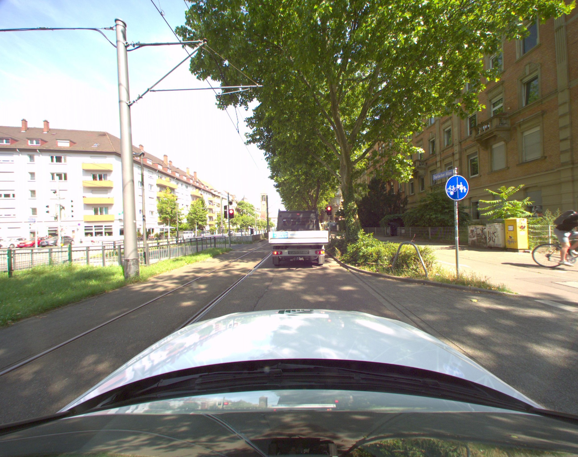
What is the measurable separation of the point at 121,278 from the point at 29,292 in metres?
1.82

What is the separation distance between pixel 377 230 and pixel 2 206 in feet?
191

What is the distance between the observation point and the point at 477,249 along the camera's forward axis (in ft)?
32.5

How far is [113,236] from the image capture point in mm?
37438

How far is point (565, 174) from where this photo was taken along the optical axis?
12.0 metres

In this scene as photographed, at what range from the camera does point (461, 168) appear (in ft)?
64.1

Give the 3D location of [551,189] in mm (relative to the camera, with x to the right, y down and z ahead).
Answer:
(15369, -2234, 12862)

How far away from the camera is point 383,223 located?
78.3 ft

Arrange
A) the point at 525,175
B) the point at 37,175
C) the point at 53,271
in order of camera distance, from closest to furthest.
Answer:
the point at 53,271
the point at 525,175
the point at 37,175

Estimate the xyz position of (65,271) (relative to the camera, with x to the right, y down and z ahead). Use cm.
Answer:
(-779, 150, 740)

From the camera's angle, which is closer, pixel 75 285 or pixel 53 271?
pixel 75 285

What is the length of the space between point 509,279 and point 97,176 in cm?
5139

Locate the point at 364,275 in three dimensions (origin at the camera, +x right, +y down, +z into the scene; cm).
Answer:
(210, 142, 640)

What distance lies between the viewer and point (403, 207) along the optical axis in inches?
1190

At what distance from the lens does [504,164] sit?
1588cm

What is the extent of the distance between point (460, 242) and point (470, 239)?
123 centimetres

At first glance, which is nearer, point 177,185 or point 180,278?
point 180,278

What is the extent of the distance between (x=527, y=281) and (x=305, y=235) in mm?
5735

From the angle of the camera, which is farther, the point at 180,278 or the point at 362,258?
the point at 362,258

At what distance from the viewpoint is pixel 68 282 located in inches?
241

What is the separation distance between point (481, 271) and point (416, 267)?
6.24 ft

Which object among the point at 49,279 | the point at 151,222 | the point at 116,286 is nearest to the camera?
the point at 116,286

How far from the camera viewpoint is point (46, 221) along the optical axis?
35.6 m
